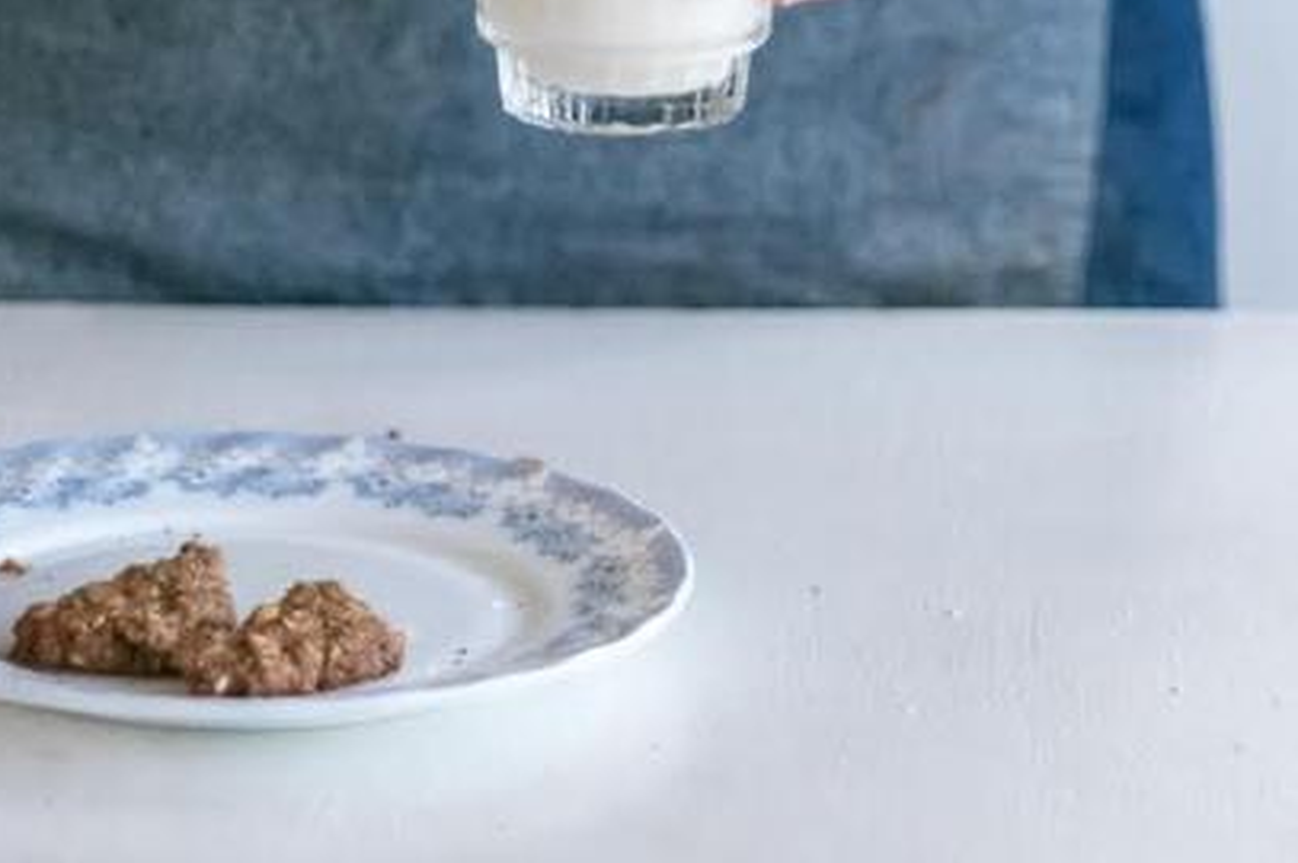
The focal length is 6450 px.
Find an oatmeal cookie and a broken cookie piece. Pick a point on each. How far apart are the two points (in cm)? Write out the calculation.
Oatmeal cookie: pixel (129, 618), depth ≈ 127.9 cm
Broken cookie piece: pixel (295, 647), depth ≈ 127.0 cm
Gap across the image ≈ 3.4 cm
Depth gap = 127.9 − 127.0 = 0.9 cm
Total distance = √(gap across the image² + depth gap²) = √(3.4² + 0.9²) = 3.5 cm
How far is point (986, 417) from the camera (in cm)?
145.4
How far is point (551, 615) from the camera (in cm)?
131.8
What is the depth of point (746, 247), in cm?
164.7
